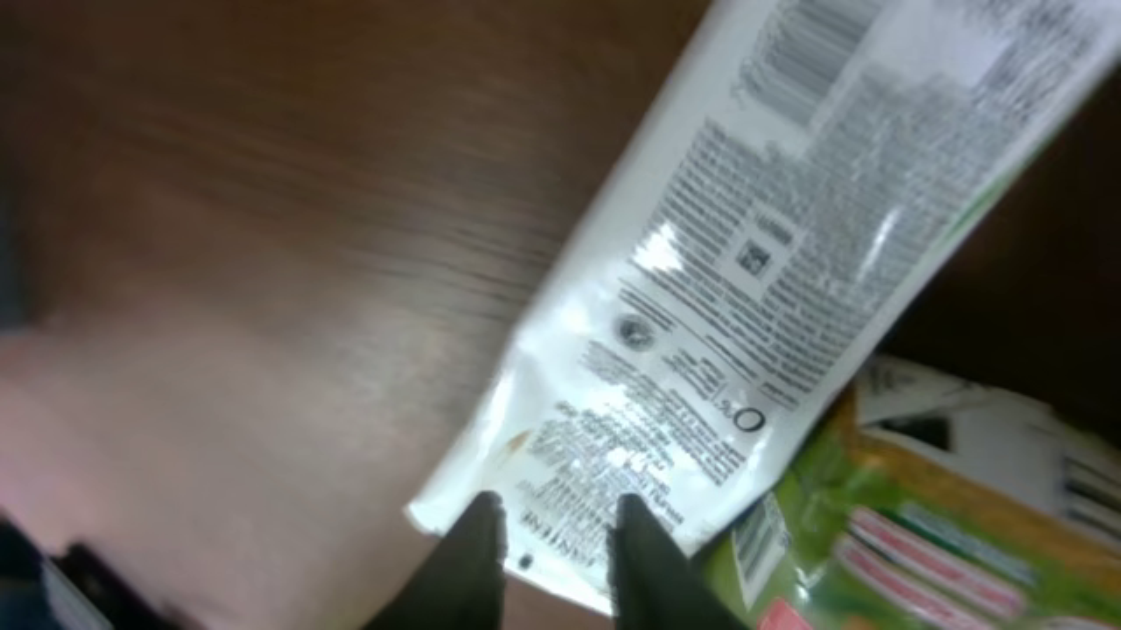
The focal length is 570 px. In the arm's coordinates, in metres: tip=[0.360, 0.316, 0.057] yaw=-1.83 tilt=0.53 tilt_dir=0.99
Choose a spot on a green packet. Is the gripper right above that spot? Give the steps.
Green packet: at (936, 522)
Where the gripper would land: (627, 442)
Error right in the picture ≈ 0.056 m
Error up in the picture ≈ 0.004 m
Picture right, in the arm's axes = (cos(yaw), sin(yaw)) = (cos(-1.83), sin(-1.83)) = (-0.256, -0.967)
Picture up, in the arm's axes = (-sin(yaw), cos(yaw)) = (0.967, -0.256)
Move = error right · picture right + error up · picture up = 0.056 · (-0.256, -0.967) + 0.004 · (0.967, -0.256) = (-0.010, -0.055) m
New position = tip + move = (0.360, 0.316) + (-0.010, -0.055) = (0.350, 0.261) m
Length of the move = √((-0.010)² + (-0.055)²) = 0.056 m
Lined up (within 0.02 m)? 0.056 ≥ 0.02, so no
